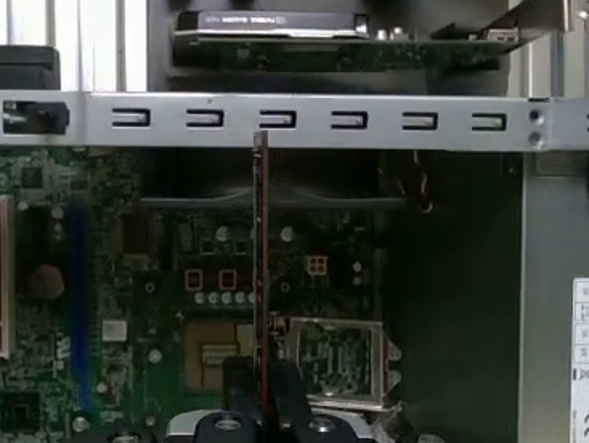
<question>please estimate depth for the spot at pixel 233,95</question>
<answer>0.188 m</answer>
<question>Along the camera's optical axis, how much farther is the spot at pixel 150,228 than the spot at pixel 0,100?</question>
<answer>0.167 m</answer>
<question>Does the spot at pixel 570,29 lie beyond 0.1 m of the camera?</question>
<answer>Yes</answer>
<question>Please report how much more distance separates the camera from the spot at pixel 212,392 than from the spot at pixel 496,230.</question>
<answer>0.115 m</answer>
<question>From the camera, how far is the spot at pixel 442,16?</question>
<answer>0.367 m</answer>
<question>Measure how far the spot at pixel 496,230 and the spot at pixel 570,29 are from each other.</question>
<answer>0.087 m</answer>
